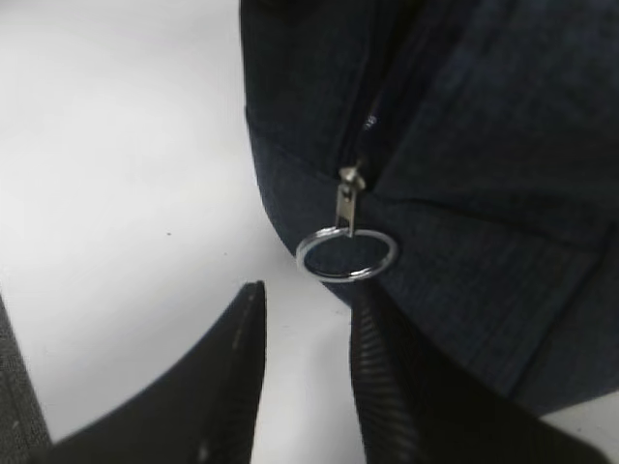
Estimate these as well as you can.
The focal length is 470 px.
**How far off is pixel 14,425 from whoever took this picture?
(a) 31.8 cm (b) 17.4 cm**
(b) 17.4 cm

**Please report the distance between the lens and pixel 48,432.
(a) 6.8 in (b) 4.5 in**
(a) 6.8 in

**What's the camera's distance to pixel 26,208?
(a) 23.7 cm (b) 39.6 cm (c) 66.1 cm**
(a) 23.7 cm

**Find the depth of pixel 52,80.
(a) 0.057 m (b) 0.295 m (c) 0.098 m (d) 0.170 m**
(b) 0.295 m

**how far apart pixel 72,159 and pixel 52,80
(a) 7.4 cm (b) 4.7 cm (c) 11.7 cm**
(a) 7.4 cm

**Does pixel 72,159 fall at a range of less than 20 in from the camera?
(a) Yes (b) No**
(a) Yes

